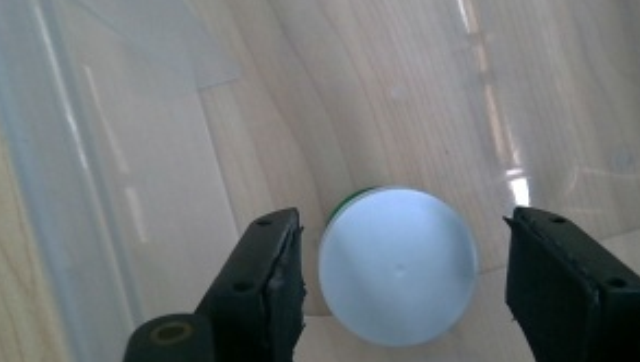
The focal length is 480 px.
Where along the depth axis is the spot at (x=145, y=123), counting from the camera? Answer: 6.9 in
depth of the spot at (x=38, y=142) Answer: 6.9 in
From this vantage point, how far off is the spot at (x=597, y=350)? Answer: 2.6 in
